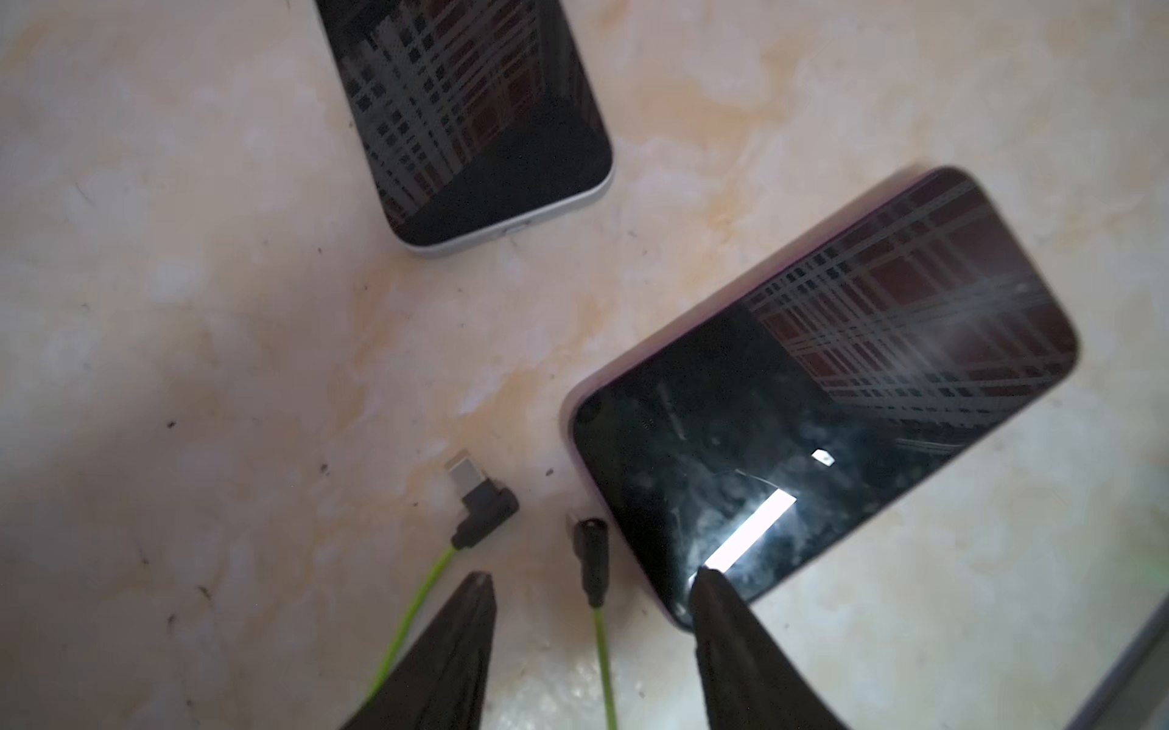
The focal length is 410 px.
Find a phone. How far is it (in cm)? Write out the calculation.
Location: (477, 115)
Opposite edges: (360, 134), (580, 63)
Span in pixels = sqrt((580 - 360)^2 + (134 - 63)^2) = 231 px
Actual span: about 6.9 cm
Distance = focal length * actual span / span in pixels = 410 * 6.9 / 231 = 12.2 cm
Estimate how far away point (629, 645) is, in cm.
11.9
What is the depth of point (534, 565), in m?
0.120
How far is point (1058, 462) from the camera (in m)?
0.129
